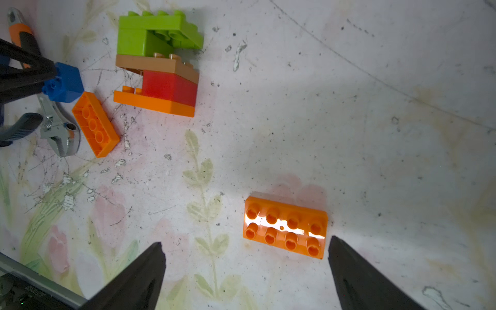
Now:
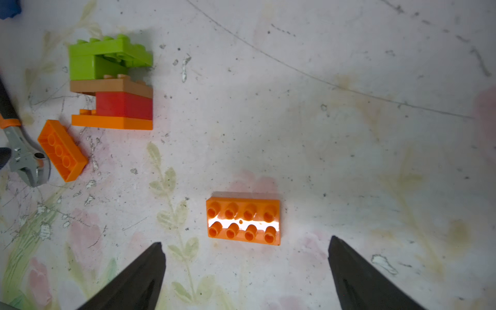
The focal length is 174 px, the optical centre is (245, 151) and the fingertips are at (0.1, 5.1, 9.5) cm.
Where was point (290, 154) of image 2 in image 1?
[347, 165]
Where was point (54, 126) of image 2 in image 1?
[90, 99]
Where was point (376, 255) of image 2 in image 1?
[429, 288]
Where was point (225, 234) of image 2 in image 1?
[263, 237]
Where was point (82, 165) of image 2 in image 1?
[115, 143]
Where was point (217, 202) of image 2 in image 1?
[258, 203]
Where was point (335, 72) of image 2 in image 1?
[415, 83]
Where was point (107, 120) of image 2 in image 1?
[153, 101]
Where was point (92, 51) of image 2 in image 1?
[144, 26]
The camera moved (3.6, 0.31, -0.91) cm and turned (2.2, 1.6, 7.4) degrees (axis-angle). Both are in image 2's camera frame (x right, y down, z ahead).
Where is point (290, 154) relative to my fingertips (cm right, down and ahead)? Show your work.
Match in image 1: (347, 165)
Lens distortion: small
Corrected for the turn = (347, 165) rotated by (-2.2, -1.6, -7.4) degrees = (342, 159)
Parallax in x = 342 − 290 = 52 px
Pixels from centre = 342 − 245 = 97 px
Depth = (focal length × move right − pixels from centre × move ahead) / parallax = (174 × 3.6 − 97 × (-0.91)) / 52 = (626.4 − (-88.27)) / 52 = 714.67 / 52 = 13.7 cm
Right of the camera = (x − centre x) × depth / focal length = (290 − 245) × 13.7 / 174 = 3.5 cm
Down from the camera = (y − centre y) × depth / focal length = (154 − 151) × 13.7 / 174 = 0.2 cm
Offset = (right, down, depth) − fingertips = (3.5, 0.2, 13.7) − (0.1, 5.1, 9.5) = (3.4, -4.9, 4.2) cm
Between the fingers? no
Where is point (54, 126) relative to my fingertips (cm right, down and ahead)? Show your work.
Match in image 1: (90, 99)
Lens distortion: small
Corrected for the turn = (90, 99) rotated by (-2.2, -1.6, -7.4) degrees = (77, 126)
Parallax in x = 77 − 54 = 23 px
Pixels from centre = 77 − 245 = -168 px
Depth = (focal length × move right − pixels from centre × move ahead) / parallax = (174 × 3.6 − (-168) × (-0.91)) / 23 = (626.4 − 152.88) / 23 = 473.52 / 23 = 20.6 cm
Right of the camera ≈ -22.7 cm
Down from the camera ≈ -2.7 cm
Offset = (right, down, depth) − fingertips = (-22.7, -2.7, 20.6) − (0.1, 5.1, 9.5) = (-22.8, -7.8, 11.1) cm
Between the fingers? no
